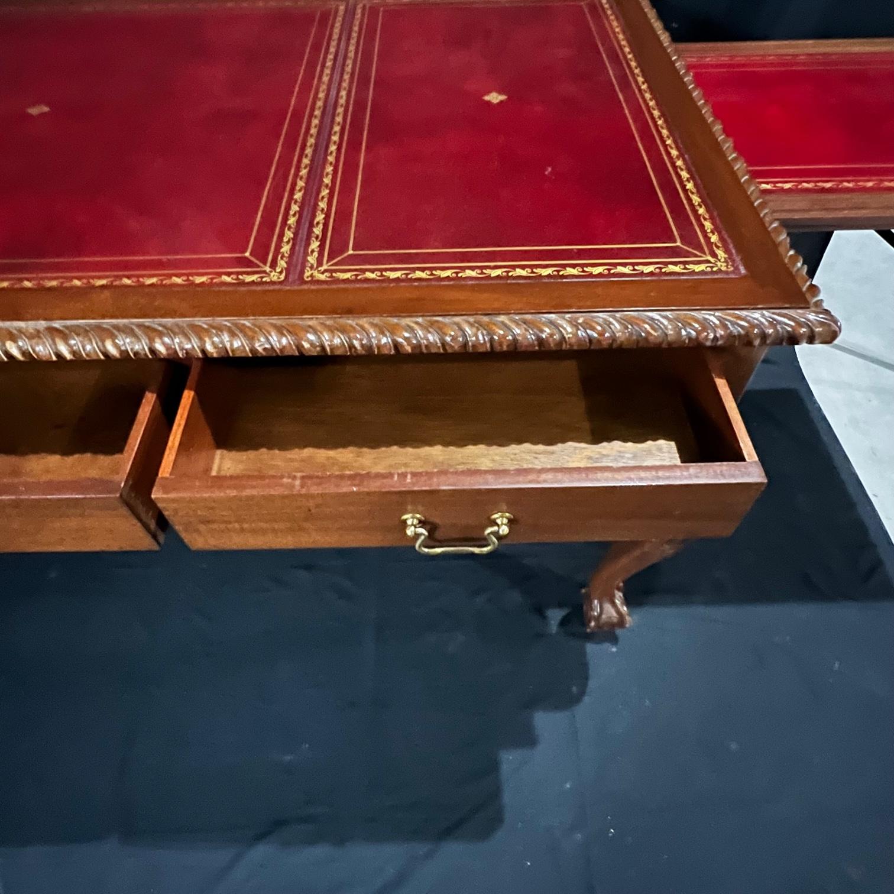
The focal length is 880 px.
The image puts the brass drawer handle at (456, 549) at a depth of 85.0cm.
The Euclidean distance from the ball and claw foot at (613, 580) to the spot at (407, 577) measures 31.6cm.
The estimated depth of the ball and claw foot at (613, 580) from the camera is 107.6cm.
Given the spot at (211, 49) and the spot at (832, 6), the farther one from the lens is the spot at (832, 6).
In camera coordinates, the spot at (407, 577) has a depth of 125.3cm.
